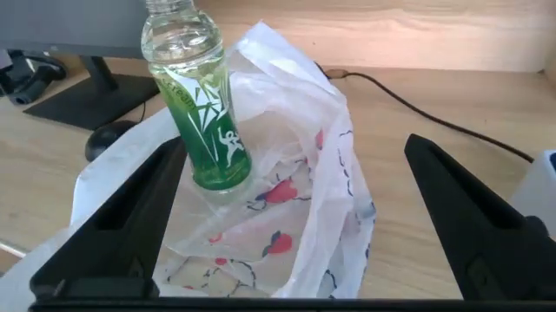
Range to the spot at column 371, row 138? 333 mm
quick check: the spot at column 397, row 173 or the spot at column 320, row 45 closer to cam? The spot at column 397, row 173
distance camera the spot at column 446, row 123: 332 mm
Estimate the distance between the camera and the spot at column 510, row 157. 281 mm
